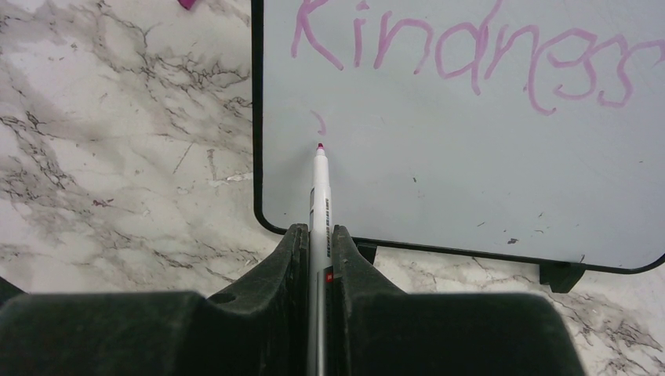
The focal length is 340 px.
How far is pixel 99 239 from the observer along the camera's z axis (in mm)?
247

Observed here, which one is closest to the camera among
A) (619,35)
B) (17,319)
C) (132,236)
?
(17,319)

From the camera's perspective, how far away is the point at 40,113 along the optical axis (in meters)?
0.263

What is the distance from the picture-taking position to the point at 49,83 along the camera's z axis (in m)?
0.270

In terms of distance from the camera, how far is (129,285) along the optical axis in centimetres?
24.2

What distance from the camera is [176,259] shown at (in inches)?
9.85

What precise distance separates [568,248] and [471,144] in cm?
12.3

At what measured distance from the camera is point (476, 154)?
198 mm

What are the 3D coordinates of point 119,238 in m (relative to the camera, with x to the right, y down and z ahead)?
(-0.159, 0.036, 0.249)

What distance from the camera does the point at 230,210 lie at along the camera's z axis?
0.863 ft

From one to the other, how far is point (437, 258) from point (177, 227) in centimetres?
20.3

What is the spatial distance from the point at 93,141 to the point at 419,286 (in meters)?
0.279

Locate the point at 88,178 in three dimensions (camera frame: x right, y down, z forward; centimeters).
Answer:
(-18.7, -0.9, 25.6)

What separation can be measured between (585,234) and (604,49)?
0.428 ft

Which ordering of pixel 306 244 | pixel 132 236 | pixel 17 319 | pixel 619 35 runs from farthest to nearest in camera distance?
pixel 132 236 → pixel 619 35 → pixel 306 244 → pixel 17 319

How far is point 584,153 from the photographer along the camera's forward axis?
0.194 meters

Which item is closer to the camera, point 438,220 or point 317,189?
point 317,189

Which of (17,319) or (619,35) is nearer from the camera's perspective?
(17,319)

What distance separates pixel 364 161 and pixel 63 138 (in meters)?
0.236

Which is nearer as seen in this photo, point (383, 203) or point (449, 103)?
point (449, 103)

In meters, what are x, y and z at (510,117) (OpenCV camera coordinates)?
(0.095, -0.040, 0.183)

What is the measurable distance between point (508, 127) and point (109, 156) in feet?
0.923

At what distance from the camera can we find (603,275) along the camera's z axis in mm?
286
